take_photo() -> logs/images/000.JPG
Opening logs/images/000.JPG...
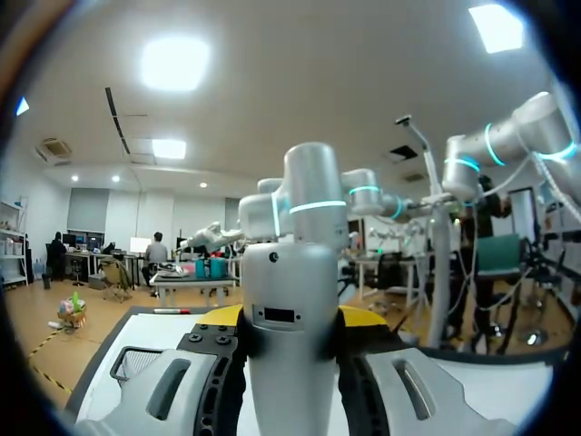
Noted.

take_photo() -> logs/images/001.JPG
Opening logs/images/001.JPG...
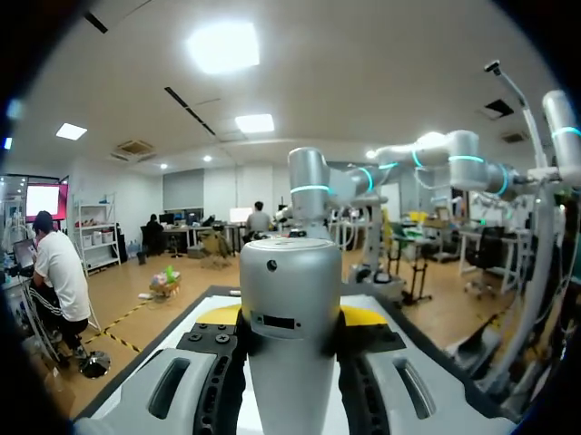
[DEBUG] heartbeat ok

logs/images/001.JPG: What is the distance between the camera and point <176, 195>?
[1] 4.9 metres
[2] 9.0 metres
[1] 4.9 metres
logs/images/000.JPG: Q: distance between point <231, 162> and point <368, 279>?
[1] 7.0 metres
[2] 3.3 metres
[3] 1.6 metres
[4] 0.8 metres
[2] 3.3 metres
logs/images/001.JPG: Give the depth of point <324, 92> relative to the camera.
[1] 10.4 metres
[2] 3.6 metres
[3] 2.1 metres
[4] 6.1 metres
[3] 2.1 metres
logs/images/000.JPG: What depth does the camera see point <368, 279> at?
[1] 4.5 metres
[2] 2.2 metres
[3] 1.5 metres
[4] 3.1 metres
[4] 3.1 metres
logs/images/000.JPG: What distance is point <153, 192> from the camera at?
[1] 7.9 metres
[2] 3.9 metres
[2] 3.9 metres
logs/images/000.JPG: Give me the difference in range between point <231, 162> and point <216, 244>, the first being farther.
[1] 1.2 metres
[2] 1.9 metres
[2] 1.9 metres
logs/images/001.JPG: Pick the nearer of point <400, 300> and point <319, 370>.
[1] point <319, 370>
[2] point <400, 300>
[1] point <319, 370>
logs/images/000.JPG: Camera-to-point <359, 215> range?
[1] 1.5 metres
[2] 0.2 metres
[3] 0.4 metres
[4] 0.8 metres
[4] 0.8 metres
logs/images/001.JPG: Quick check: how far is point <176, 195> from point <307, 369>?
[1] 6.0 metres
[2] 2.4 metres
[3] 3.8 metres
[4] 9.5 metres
[1] 6.0 metres
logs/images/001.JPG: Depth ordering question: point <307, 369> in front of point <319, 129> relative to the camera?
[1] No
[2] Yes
[2] Yes
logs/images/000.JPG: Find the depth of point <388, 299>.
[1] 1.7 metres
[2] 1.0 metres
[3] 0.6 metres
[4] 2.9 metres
[4] 2.9 metres
